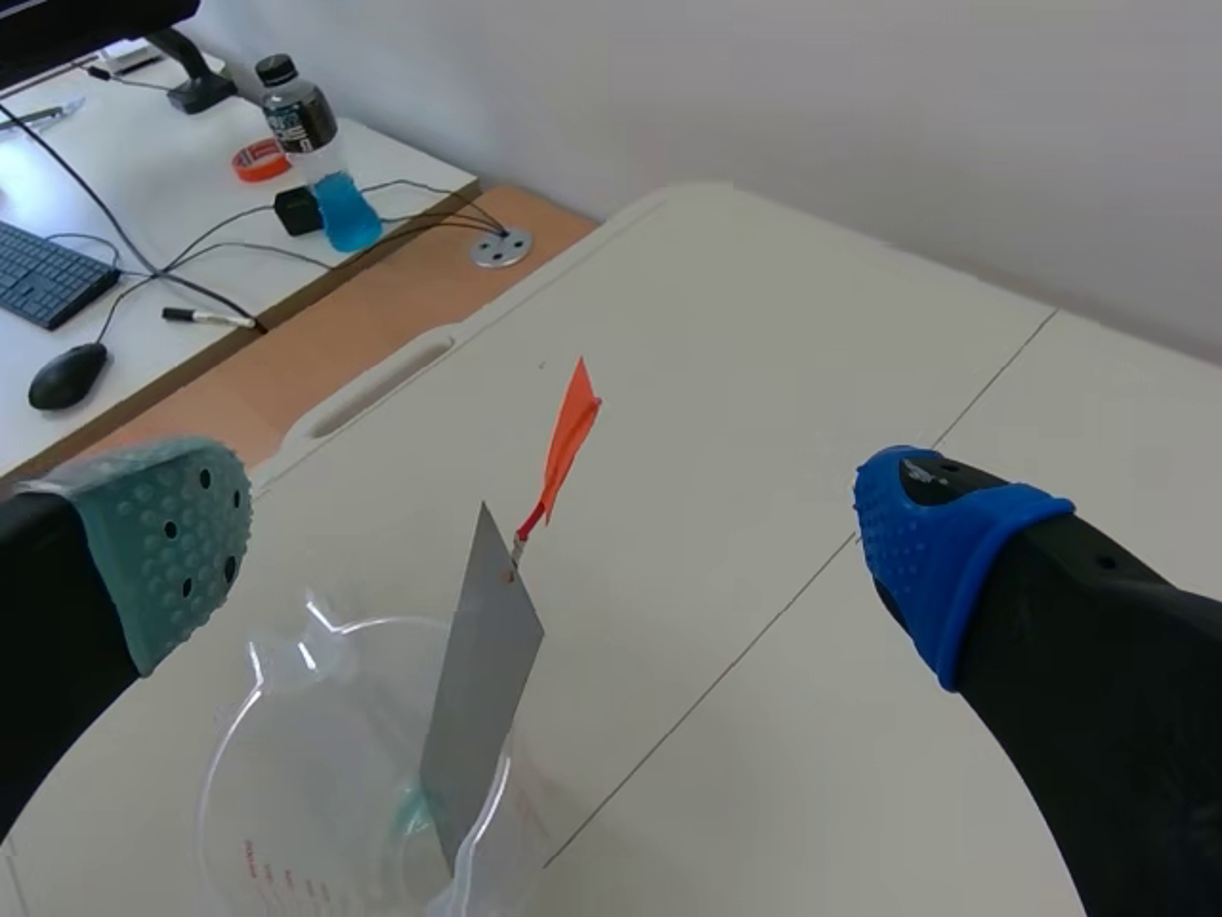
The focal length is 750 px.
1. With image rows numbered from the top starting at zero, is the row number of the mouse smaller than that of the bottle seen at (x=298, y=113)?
no
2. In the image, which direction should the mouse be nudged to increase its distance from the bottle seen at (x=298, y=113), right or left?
left
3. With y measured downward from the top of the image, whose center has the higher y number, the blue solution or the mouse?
the mouse
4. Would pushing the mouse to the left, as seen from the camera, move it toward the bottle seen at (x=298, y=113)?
no
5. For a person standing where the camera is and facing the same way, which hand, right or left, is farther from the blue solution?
right
